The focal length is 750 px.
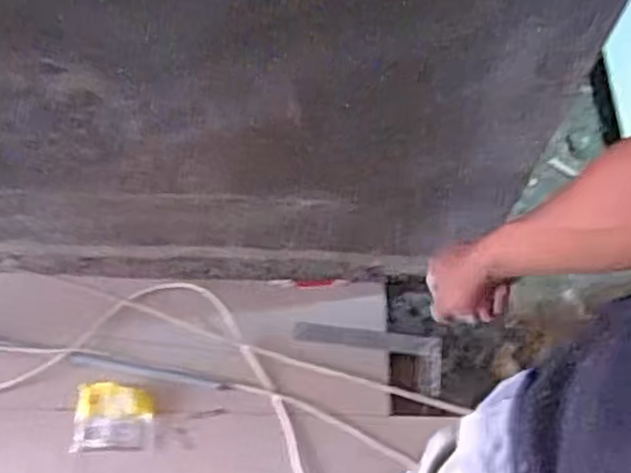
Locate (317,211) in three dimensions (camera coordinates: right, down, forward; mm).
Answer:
(3, -44, 1339)

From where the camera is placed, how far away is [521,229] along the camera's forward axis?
0.639m

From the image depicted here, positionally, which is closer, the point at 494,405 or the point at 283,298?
the point at 494,405

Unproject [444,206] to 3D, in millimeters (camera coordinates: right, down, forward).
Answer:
(226, -52, 1324)

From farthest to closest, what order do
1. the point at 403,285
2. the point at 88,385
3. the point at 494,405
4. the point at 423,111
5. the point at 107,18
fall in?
the point at 403,285 → the point at 88,385 → the point at 423,111 → the point at 107,18 → the point at 494,405

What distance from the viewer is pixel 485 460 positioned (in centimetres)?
60.9

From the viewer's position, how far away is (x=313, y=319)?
154.3 centimetres

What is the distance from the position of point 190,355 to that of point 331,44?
77.6cm

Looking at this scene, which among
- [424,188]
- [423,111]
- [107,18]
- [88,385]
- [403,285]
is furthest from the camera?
[403,285]

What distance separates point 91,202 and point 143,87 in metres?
0.372

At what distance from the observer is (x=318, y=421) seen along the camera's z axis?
1432 millimetres

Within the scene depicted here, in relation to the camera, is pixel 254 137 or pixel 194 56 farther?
pixel 254 137

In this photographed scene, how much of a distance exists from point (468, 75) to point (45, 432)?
1011 millimetres

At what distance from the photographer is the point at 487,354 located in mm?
1521

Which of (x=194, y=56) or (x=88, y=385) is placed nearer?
(x=194, y=56)

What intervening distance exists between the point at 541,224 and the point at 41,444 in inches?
44.34

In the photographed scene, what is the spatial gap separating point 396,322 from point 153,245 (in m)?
0.520

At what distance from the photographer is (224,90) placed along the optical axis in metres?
1.016

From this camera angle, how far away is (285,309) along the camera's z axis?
154.6cm

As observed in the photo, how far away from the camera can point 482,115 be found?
1.079 meters

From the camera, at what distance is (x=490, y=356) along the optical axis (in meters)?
1.520

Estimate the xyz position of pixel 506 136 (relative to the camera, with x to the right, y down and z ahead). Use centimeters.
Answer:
(28.6, -15.0, 113.7)

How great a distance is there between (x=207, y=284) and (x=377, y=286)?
357mm
